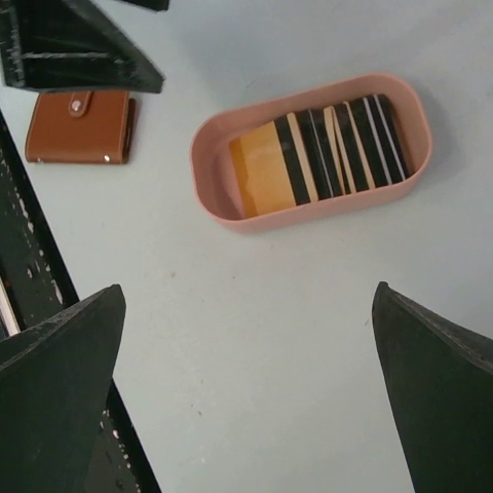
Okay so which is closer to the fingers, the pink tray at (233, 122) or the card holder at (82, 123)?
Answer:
The pink tray.
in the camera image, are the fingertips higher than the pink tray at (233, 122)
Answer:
No.
